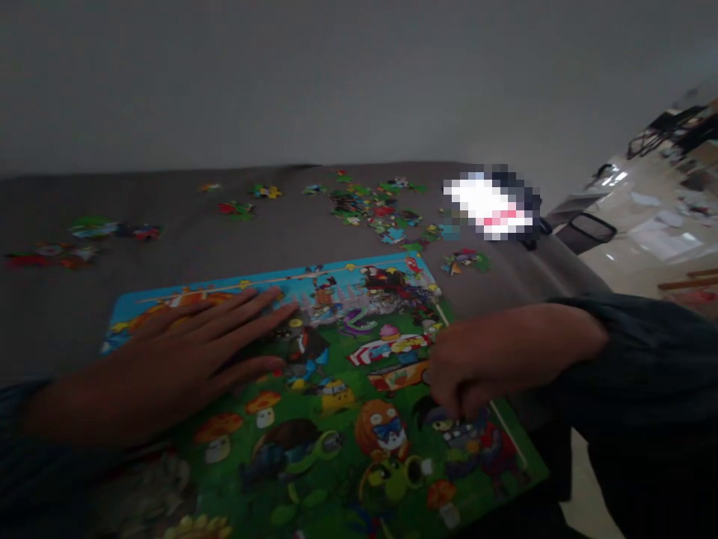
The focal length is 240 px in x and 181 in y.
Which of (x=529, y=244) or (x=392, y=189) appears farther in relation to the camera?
(x=392, y=189)

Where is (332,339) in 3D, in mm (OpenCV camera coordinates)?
(-22, 89, 240)

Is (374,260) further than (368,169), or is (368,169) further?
(368,169)

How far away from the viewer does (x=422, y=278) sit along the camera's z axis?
11.12 inches

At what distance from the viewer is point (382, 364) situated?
22.2 centimetres

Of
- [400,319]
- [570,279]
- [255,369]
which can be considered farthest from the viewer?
[570,279]

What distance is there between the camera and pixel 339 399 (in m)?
0.206

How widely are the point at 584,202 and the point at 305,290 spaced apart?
58.44 inches

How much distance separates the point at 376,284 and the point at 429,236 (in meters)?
0.126

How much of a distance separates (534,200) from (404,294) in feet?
0.864

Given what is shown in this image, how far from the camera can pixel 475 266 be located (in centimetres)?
29.5

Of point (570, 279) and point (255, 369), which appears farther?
point (570, 279)

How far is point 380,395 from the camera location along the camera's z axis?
0.673ft

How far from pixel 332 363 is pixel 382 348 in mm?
48

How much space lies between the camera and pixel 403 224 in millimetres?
337

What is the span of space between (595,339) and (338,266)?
0.816 feet

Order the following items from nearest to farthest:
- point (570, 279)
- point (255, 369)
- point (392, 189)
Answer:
1. point (255, 369)
2. point (570, 279)
3. point (392, 189)

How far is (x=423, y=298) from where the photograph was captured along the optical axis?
262 mm

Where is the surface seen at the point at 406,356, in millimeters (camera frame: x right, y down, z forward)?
(46, 111, 224)

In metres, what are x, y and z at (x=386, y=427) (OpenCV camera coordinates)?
(0.023, 0.167, 0.189)

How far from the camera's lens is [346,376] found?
218 mm

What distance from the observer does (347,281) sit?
0.282 m

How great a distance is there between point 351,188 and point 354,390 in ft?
1.164
